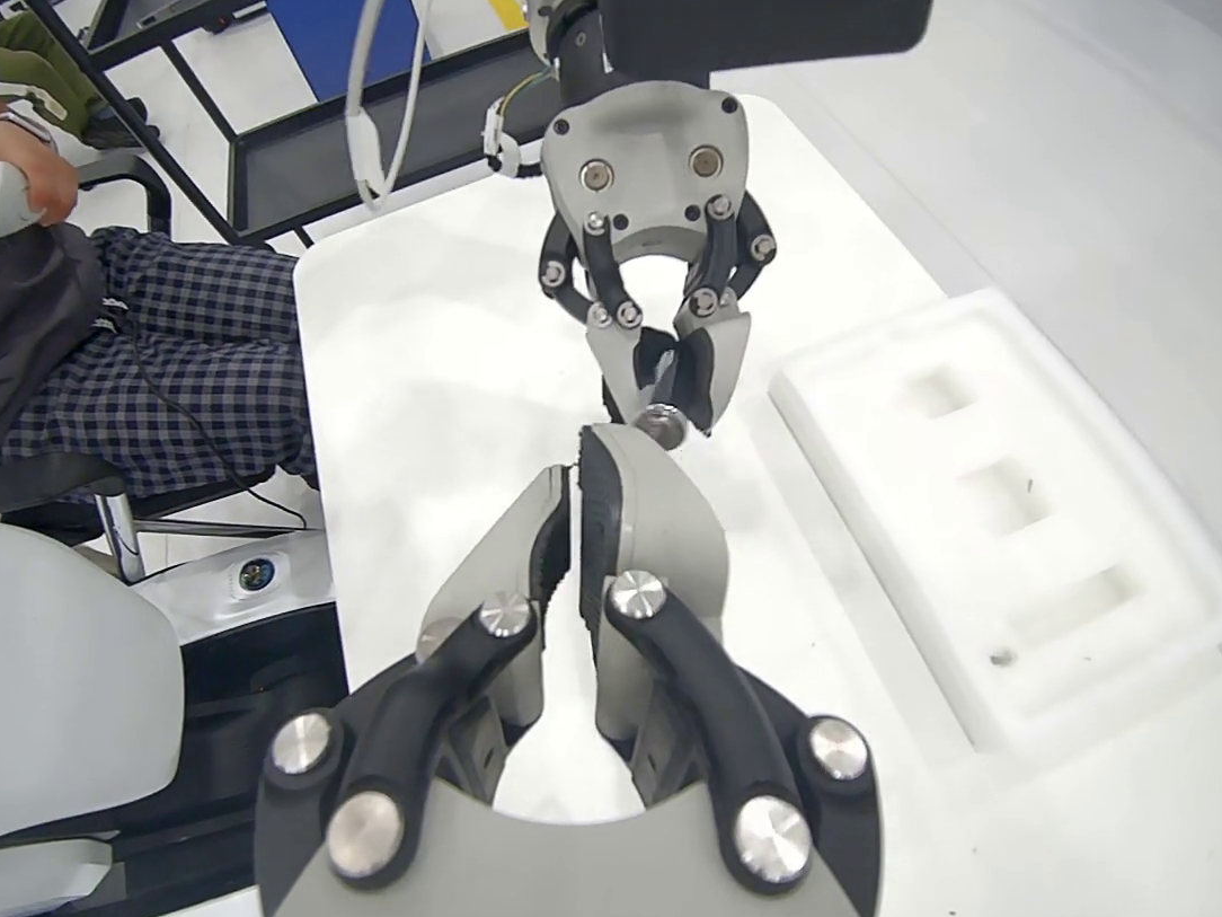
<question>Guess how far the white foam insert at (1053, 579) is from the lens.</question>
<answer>Approximately 339 millimetres.</answer>
